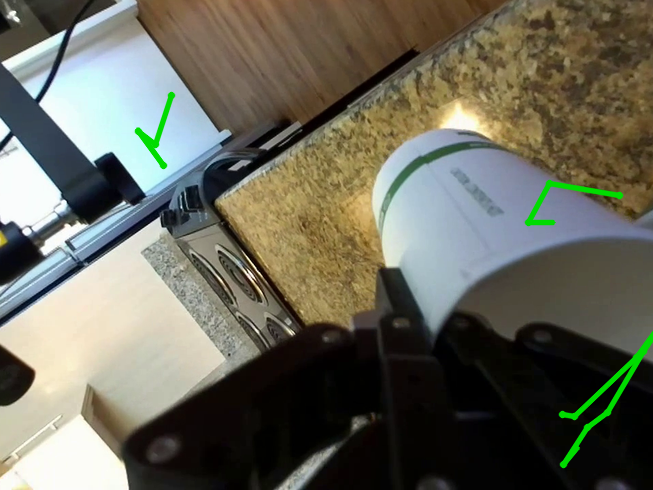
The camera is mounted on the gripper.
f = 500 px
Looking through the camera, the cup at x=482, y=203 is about 14.2 centimeters away.
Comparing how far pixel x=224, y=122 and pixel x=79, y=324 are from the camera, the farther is pixel x=224, y=122.
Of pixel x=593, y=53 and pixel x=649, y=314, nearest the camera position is pixel x=649, y=314.
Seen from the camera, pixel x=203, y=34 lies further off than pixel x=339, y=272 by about 242.3 centimeters.
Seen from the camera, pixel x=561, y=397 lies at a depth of 9.4 centimeters.
